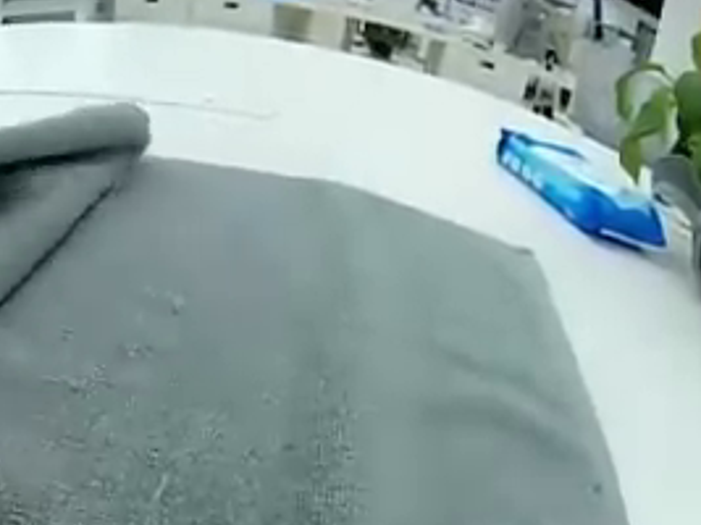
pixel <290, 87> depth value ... 0.617 metres.
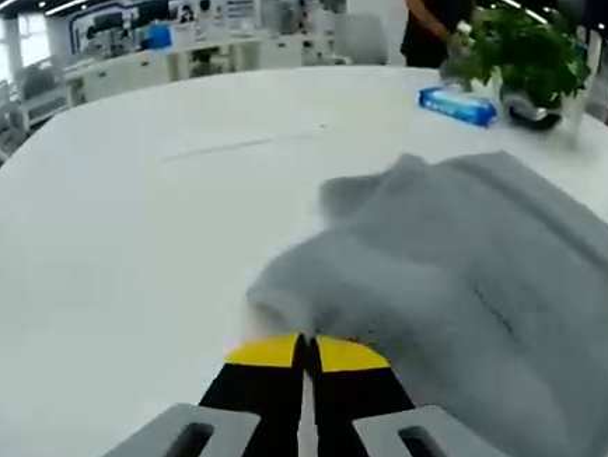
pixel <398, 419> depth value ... 0.063 metres.
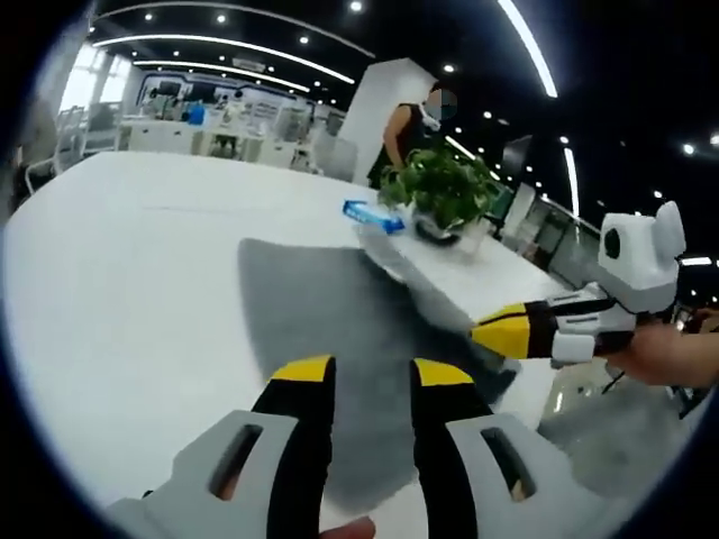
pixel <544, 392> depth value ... 0.259 metres.
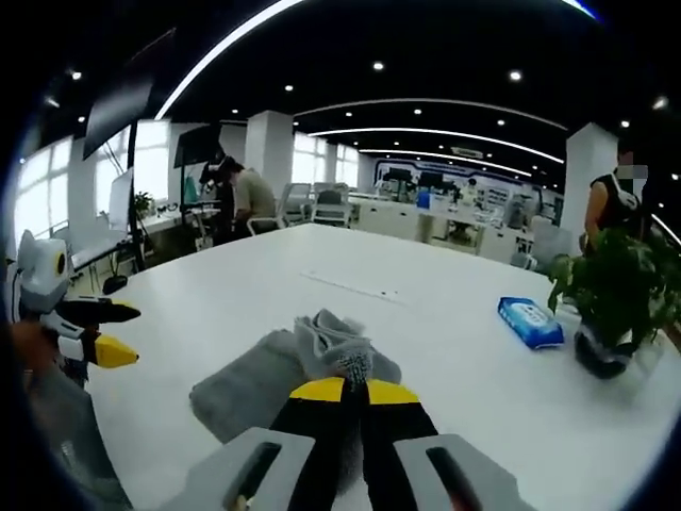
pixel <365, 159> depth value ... 5.590 metres.
